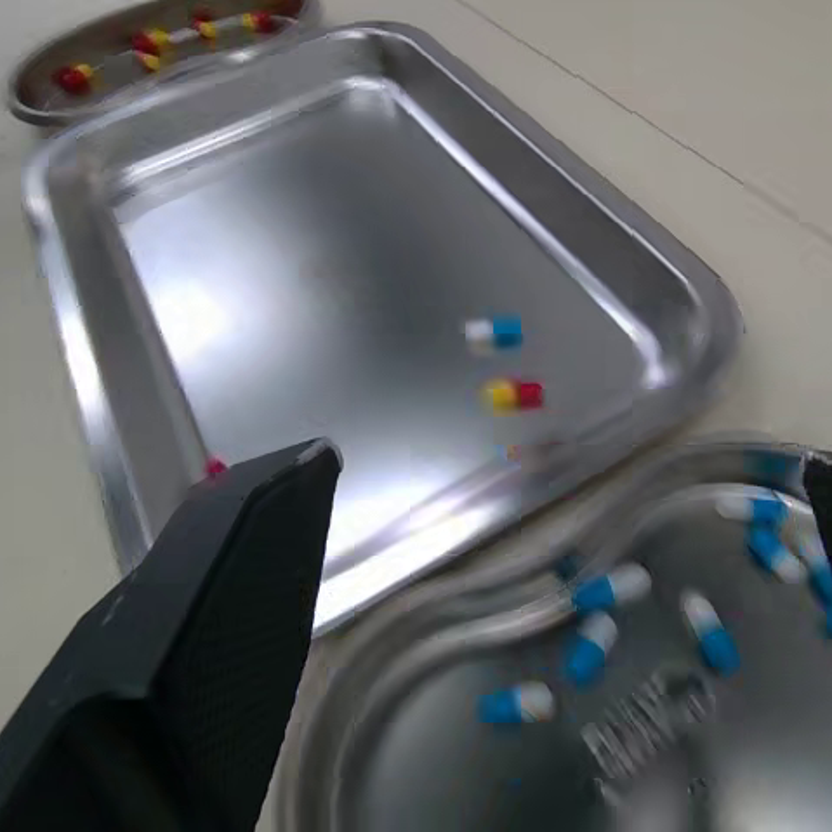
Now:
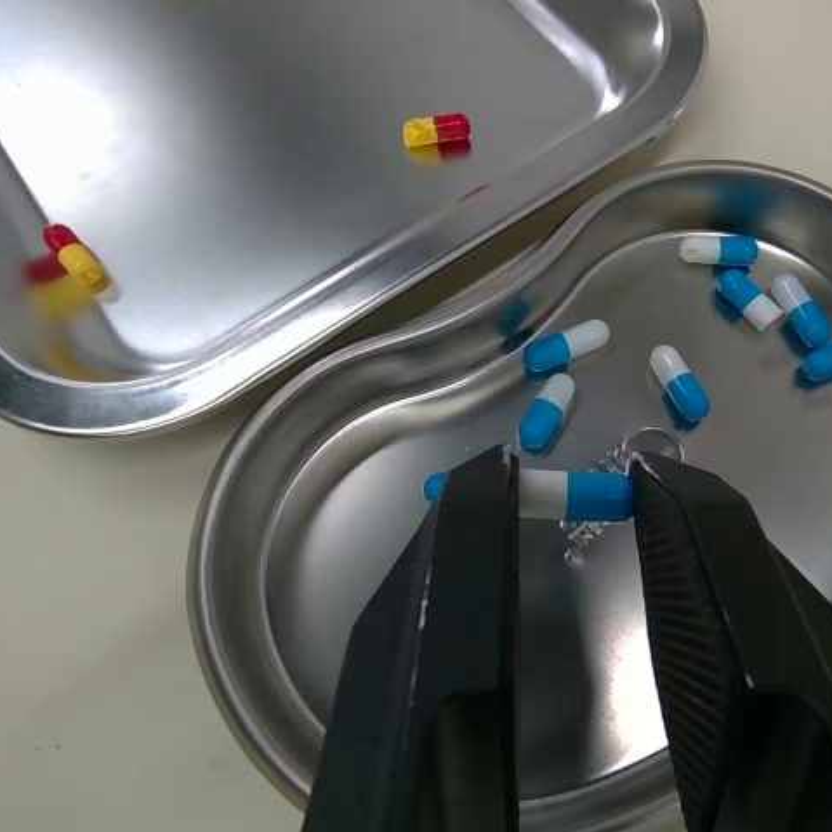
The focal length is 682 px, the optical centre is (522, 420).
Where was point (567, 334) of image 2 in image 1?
[611, 577]
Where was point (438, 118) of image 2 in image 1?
[516, 384]
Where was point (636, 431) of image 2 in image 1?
[671, 676]
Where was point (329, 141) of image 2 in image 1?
[428, 395]
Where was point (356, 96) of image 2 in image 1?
[453, 358]
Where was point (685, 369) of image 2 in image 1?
[718, 623]
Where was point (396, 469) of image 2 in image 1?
[454, 693]
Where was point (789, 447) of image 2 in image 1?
[813, 699]
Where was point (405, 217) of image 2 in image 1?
[484, 463]
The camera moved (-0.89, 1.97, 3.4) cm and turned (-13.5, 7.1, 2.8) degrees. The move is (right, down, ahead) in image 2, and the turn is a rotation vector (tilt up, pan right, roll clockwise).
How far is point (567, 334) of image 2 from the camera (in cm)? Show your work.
Match in image 1: (611, 577)
Lens distortion: small
With the camera's turn undone = (611, 577) rotated by (13.5, -7.1, -2.8) degrees = (528, 411)
Disparity in y = 411 - 334 = 77 px
Pixels from centre = 411 - 420 = -9 px
Depth = (focal length · move down - pixels from centre · move ahead) / disparity = (682 · 1.97 - (-9) · 3.4) / 77 = (1343.54 - (-30.6)) / 77 = 1374.14 / 77 = 17.8 cm
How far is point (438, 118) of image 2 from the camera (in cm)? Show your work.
Match in image 1: (516, 384)
Lens distortion: small
With the camera's turn undone = (516, 384) rotated by (13.5, -7.1, -2.8) degrees = (423, 219)
Disparity in y = 219 - 118 = 101 px
Pixels from centre = 219 - 420 = -201 px
Depth = (focal length · move down - pixels from centre · move ahead) / disparity = (682 · 1.97 - (-201) · 3.4) / 101 = (1343.54 - (-683.4)) / 101 = 2026.94 / 101 = 20.1 cm
